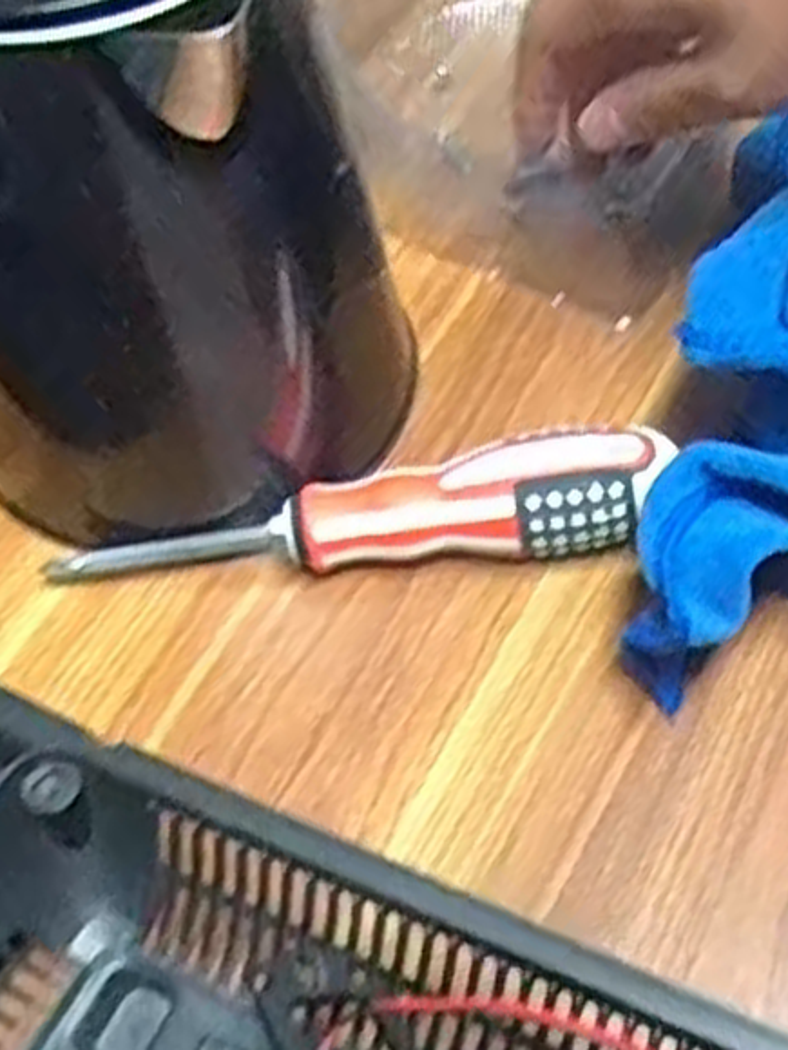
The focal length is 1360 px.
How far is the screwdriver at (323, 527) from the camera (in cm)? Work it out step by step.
Opposite edges: (50, 563), (635, 531)
Physical size across the view ~ 17.2 cm
Apparent size = sqrt((635 - 50)**2 + (563 - 531)**2) = 586 px
Depth = focal length * physical size / apparent size = 1360 * 17.2 / 586 = 39.9 cm
